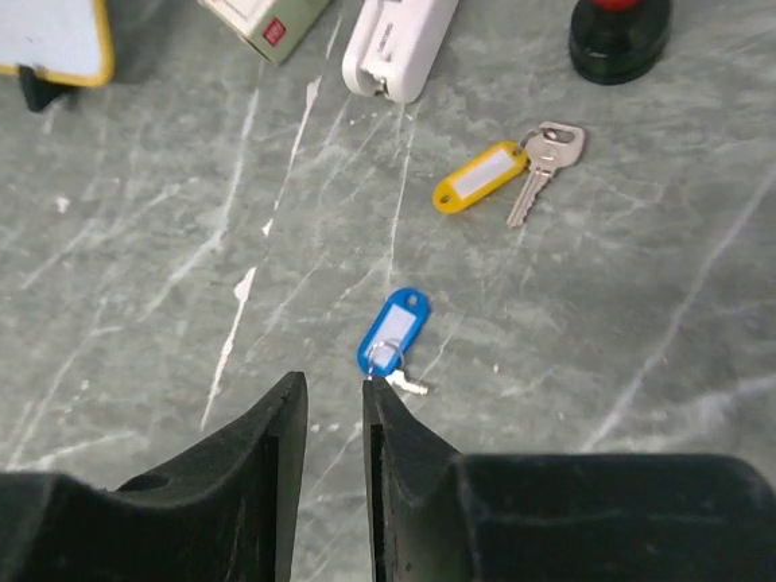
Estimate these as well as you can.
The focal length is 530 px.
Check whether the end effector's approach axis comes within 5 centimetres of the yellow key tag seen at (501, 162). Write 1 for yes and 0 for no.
0
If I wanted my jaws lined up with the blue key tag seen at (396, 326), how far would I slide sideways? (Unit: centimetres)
Close to 2.3 centimetres right.
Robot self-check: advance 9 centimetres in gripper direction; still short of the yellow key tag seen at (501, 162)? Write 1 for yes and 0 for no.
1
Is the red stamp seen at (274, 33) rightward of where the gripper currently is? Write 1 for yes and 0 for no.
0
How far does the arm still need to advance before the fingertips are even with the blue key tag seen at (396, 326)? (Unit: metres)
Roughly 0.082 metres ahead of the tips.
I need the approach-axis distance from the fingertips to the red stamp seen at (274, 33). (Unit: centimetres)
23.1 centimetres.
